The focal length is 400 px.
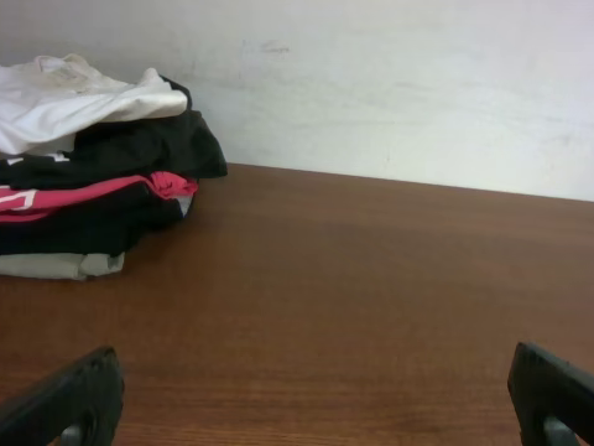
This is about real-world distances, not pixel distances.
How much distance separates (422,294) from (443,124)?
0.30 metres

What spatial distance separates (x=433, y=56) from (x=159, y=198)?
407mm

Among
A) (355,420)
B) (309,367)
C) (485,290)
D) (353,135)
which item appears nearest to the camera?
(355,420)

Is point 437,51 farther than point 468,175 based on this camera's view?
No

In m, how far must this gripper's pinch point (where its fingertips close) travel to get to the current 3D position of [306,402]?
0.20

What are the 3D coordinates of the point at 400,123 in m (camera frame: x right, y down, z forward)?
(0.154, -0.148, 0.589)

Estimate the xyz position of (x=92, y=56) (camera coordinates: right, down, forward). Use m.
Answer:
(-0.279, -0.227, 0.561)

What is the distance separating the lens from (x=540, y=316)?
38.1 cm

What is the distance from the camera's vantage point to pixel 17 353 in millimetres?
295

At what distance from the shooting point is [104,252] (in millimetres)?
363

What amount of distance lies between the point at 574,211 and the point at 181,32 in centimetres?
63.5

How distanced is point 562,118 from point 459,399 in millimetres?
487

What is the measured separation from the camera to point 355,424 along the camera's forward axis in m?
0.27

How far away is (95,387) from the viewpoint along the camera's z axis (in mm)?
87

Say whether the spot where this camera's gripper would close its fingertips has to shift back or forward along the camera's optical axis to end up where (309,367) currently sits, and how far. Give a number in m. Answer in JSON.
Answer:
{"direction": "forward", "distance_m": 0.211}

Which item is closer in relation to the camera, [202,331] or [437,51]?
[202,331]

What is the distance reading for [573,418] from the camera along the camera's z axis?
0.229 ft

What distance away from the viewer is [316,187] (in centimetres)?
58.6

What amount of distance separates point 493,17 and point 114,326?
22.31 inches

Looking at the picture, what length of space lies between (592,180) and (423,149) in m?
0.29

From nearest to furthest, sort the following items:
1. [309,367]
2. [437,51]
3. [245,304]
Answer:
[309,367] < [245,304] < [437,51]

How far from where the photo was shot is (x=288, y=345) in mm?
323

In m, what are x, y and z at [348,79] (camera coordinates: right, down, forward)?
(0.073, -0.201, 0.562)

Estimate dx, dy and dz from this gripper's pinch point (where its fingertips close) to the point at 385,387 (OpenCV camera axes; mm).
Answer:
(62, 89, 201)

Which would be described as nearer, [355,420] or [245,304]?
[355,420]

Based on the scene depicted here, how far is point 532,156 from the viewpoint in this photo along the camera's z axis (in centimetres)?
60.5

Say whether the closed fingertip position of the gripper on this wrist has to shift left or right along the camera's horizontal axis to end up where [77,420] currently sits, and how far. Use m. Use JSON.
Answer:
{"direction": "left", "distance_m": 0.048}
